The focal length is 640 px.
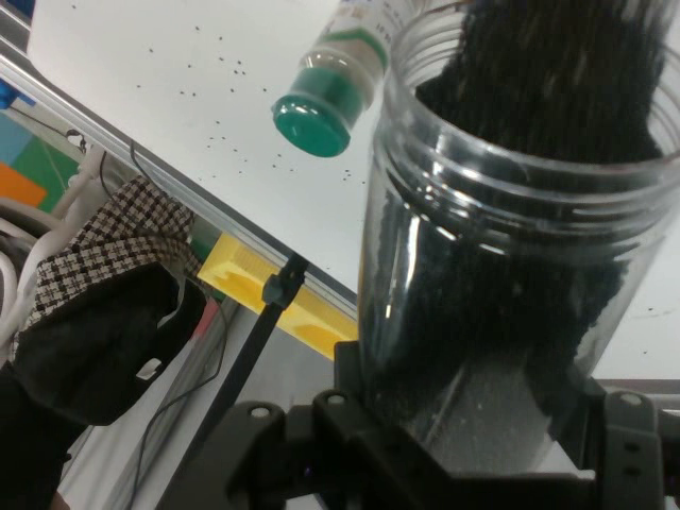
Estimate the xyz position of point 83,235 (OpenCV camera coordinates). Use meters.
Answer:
(-0.482, -0.037, 1.216)

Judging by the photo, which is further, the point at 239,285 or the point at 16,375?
the point at 16,375

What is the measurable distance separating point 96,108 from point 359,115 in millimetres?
394

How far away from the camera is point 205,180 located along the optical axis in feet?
2.069

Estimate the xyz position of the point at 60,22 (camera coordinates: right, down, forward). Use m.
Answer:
(-0.216, -0.180, 0.502)

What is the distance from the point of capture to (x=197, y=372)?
2362 mm

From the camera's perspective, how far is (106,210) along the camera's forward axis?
1253mm

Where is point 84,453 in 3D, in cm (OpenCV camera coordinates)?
(-90.5, 70.4, 229.9)

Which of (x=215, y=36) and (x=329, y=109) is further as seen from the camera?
(x=215, y=36)

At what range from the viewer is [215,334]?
8.021 feet

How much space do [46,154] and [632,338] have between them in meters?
2.365

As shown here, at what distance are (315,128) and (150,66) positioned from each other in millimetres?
273

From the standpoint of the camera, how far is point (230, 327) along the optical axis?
246.4cm

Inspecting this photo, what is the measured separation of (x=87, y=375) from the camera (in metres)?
1.200

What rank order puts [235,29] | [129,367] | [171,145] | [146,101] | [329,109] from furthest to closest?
[129,367] → [171,145] → [146,101] → [235,29] → [329,109]

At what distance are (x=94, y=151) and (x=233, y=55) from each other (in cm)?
133.1

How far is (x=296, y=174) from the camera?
544mm

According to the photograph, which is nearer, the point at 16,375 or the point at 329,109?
the point at 329,109

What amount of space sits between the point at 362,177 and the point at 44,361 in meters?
0.876

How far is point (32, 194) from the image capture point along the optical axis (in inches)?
95.60

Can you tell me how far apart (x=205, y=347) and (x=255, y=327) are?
1762mm

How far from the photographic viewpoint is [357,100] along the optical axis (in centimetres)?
28.6

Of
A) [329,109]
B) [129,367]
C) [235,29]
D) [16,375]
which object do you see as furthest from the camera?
[129,367]
